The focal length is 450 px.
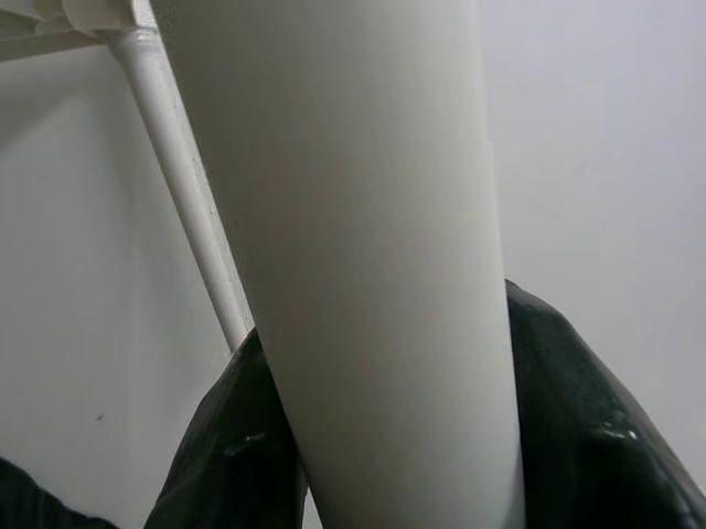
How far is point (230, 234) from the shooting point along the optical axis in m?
0.060

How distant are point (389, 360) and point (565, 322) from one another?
0.106ft

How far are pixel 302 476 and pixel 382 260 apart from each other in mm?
37

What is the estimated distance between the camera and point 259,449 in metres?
0.060

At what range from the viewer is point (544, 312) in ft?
0.229

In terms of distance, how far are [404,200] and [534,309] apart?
3.2cm

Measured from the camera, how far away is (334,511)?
0.212 ft

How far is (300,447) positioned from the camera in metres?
0.064

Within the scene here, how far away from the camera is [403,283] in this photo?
0.176 feet

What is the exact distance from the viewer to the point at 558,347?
6.3 centimetres

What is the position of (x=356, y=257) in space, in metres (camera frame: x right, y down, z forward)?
(0.000, 0.000, 0.053)

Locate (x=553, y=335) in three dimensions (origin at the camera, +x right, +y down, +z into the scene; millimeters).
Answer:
(29, 12, 65)

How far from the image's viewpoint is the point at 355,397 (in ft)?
0.183

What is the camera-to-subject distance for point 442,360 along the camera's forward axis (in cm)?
5.5

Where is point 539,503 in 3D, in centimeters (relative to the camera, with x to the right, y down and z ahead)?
(2.6, 3.5, 6.2)

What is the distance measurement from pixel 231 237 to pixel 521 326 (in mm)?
44
